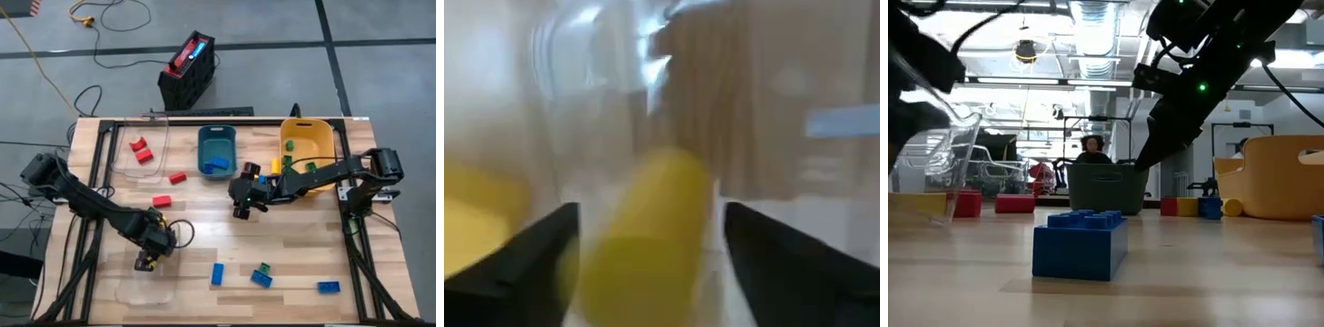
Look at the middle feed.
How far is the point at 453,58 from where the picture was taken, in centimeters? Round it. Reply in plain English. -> Maybe 12 cm.
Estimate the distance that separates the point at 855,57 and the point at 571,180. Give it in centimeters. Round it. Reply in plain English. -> 13 cm
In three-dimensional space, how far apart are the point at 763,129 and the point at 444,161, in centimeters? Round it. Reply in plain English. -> It's about 13 cm.
